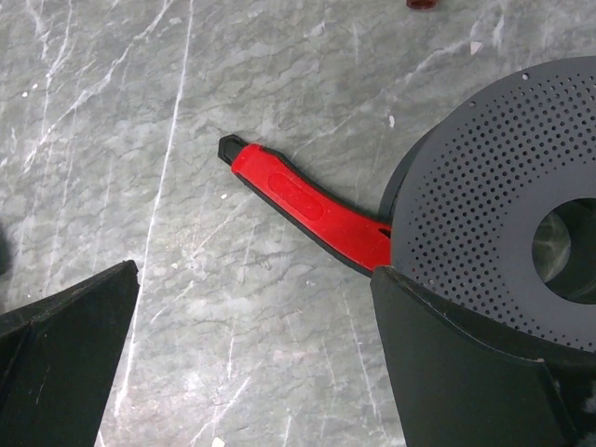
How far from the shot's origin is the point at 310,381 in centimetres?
28.9

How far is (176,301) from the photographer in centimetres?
29.4

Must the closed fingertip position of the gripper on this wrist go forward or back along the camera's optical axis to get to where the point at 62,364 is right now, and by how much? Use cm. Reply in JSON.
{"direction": "back", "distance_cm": 5.6}

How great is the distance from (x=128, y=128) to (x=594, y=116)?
0.955 feet

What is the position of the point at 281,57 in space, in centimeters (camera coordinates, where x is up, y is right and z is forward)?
(12.0, -1.2, 29.0)

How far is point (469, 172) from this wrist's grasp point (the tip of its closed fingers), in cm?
13.5

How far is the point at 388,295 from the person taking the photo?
0.130 m

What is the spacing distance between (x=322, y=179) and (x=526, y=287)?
0.457 feet

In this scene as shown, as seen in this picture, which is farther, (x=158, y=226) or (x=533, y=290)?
(x=158, y=226)

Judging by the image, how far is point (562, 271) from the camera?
28.0 centimetres

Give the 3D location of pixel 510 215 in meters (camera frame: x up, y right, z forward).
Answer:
(0.004, 0.110, 0.218)

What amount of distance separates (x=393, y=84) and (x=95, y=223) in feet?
0.792

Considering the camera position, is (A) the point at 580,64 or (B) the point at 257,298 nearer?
(A) the point at 580,64

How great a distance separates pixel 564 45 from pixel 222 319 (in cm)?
30.1

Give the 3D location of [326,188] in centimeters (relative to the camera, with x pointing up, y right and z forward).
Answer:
(2.5, 1.9, 28.9)

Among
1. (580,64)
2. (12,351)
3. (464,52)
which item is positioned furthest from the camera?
(464,52)

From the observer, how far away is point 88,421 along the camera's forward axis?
107 millimetres

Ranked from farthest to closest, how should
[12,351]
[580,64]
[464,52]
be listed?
[464,52] → [580,64] → [12,351]

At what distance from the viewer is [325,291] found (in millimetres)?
289

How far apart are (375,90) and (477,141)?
9.4 centimetres

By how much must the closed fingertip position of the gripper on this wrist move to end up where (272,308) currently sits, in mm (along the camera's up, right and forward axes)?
(-43, -2, 142)

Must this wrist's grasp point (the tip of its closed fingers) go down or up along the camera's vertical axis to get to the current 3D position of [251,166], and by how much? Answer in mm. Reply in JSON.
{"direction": "up", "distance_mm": 57}

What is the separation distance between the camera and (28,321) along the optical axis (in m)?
0.084

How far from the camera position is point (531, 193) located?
21.7cm

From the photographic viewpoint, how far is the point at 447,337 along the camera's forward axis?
3.50 inches

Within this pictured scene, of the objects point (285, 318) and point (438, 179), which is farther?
point (285, 318)

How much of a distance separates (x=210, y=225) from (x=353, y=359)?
5.49 inches
